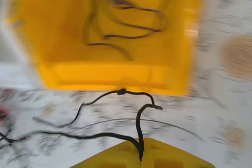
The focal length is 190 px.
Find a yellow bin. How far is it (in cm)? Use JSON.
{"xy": [112, 78], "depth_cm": 14.6}
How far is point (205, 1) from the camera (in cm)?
17.7
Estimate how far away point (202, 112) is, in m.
0.161
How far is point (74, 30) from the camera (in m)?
0.183
